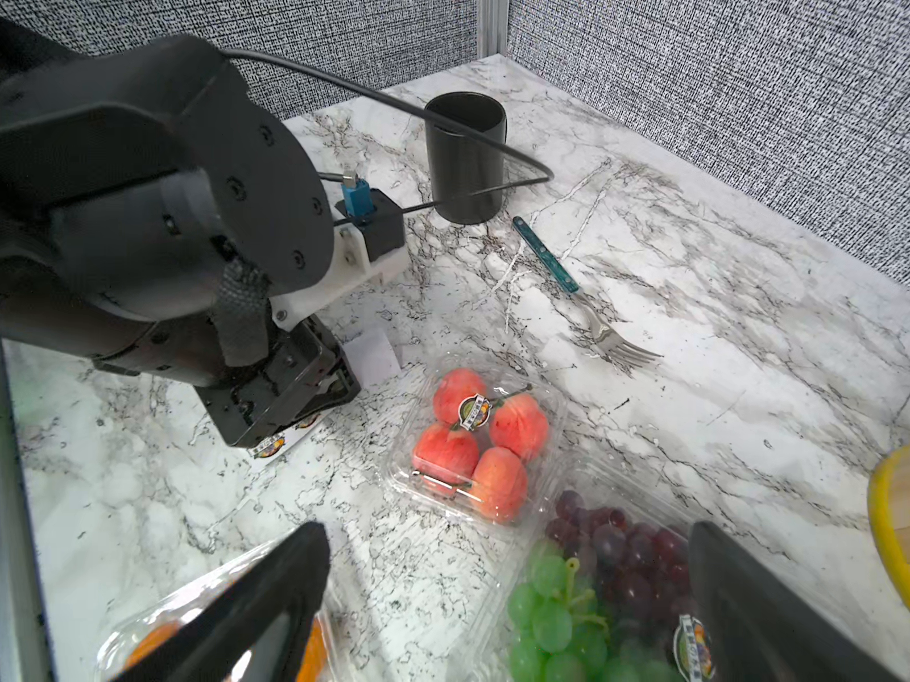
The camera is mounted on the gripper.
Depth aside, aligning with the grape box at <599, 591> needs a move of 0.04 m to the right and 0.10 m down.
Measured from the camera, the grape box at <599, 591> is 0.19 m away.
